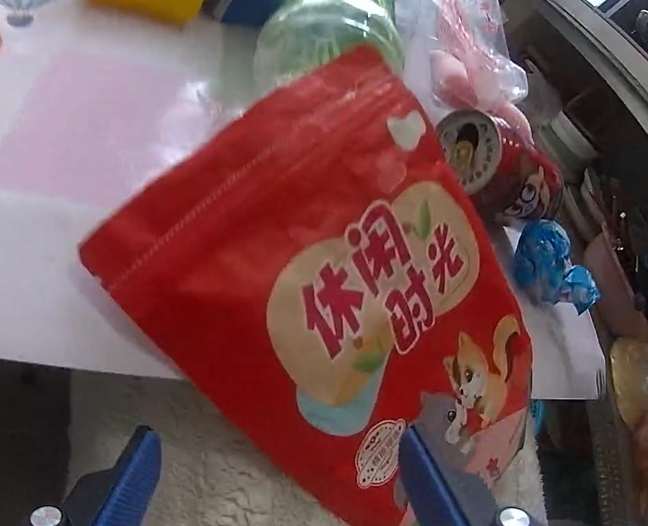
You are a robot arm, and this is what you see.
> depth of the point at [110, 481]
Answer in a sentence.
I'd say 7.2cm.
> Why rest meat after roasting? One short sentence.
Resting helps the meat keep its juices when it is cut.
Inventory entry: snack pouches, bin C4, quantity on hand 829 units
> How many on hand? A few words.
829 units
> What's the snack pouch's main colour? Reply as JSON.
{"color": "red"}
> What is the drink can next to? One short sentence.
The can is next to the snack pouch, by its upper right side.
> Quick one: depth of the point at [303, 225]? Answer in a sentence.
The depth is 11.9cm.
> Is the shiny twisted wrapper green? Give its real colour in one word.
Blue
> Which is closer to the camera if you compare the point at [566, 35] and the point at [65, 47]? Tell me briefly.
The point at [65, 47].
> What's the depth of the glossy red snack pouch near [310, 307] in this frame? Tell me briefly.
Depth: 11.9cm.
